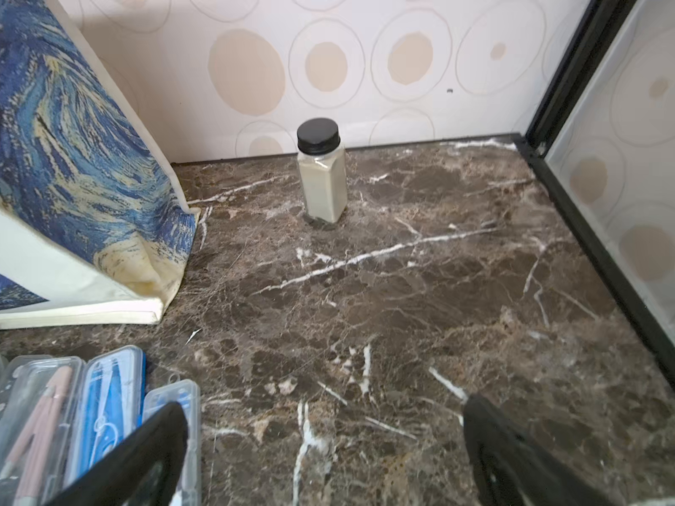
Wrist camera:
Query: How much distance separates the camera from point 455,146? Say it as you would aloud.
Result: Forty-two centimetres
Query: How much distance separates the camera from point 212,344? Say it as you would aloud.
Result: Twenty-seven centimetres
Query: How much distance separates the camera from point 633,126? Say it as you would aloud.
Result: Thirty-three centimetres
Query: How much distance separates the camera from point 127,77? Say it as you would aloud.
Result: Thirty-eight centimetres
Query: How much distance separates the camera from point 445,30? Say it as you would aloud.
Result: Thirty-six centimetres
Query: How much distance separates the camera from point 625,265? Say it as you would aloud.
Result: Thirty-four centimetres
